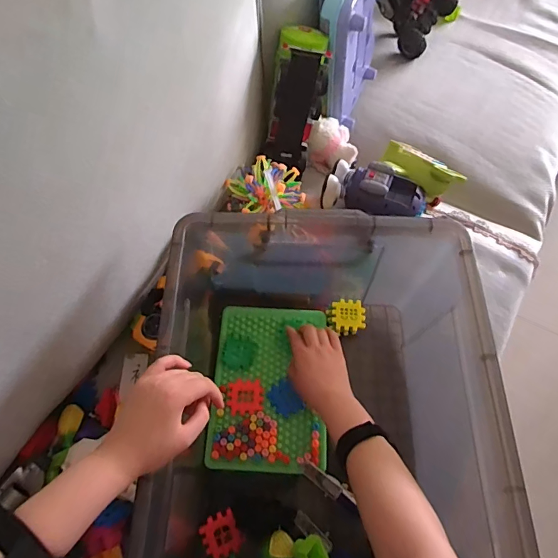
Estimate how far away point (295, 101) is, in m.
0.72
